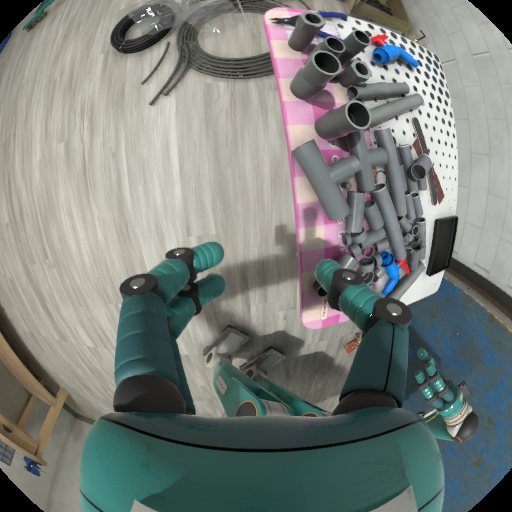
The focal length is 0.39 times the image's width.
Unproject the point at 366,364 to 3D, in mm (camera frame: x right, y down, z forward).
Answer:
(36, 35, 51)

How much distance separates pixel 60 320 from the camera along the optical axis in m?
0.631

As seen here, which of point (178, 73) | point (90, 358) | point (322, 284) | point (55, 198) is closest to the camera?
point (322, 284)

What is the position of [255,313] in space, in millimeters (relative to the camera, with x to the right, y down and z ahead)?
(-2, 199, 675)

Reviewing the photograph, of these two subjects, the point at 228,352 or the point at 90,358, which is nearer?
the point at 228,352

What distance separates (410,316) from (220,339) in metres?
0.703

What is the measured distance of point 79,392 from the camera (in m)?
0.943

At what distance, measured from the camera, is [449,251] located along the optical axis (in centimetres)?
32.9

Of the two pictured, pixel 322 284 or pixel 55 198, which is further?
pixel 55 198

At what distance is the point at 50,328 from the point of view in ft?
2.131

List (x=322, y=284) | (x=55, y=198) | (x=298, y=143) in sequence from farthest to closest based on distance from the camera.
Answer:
(x=55, y=198) → (x=298, y=143) → (x=322, y=284)

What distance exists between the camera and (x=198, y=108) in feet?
1.339

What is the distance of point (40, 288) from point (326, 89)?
1257 mm

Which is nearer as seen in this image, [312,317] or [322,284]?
[322,284]

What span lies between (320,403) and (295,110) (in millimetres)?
1539

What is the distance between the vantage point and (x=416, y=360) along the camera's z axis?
20.02 inches

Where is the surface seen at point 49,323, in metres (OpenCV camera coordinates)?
(-1.142, 0.373, 0.636)

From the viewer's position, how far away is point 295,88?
188 millimetres

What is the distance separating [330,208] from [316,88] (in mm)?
156

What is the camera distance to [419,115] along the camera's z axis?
21.0cm

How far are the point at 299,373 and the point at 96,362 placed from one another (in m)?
1.115

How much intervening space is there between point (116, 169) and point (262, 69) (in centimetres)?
49.4

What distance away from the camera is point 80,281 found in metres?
0.563
